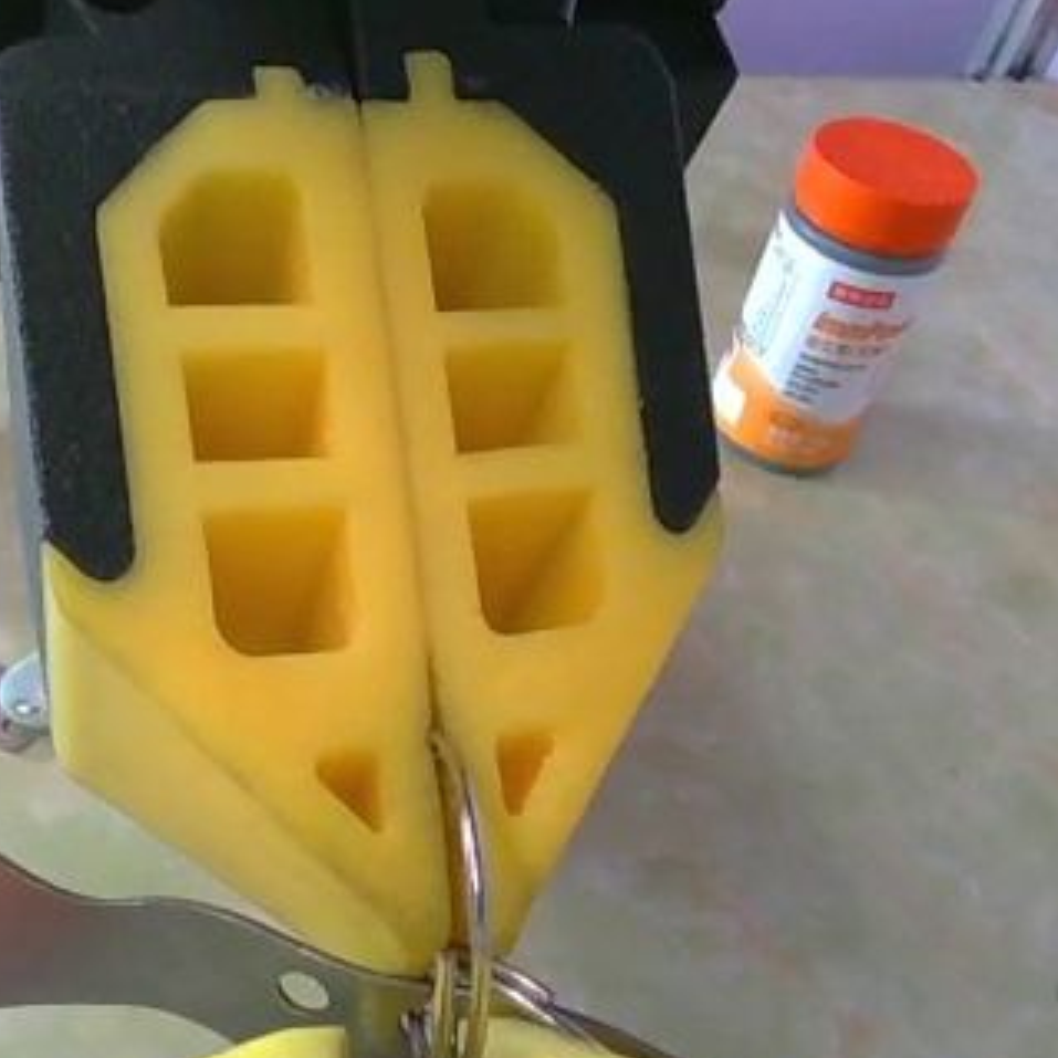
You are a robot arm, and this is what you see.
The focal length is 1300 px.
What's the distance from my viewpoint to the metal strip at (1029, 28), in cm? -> It's 78.8 centimetres away.
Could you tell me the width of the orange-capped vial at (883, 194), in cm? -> That'd be about 5.1 centimetres.
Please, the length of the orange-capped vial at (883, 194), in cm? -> I'd guess 11.6 centimetres.
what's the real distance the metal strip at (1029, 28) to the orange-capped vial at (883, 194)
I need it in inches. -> 21.0 inches
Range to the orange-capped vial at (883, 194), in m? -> It's 0.375 metres away.
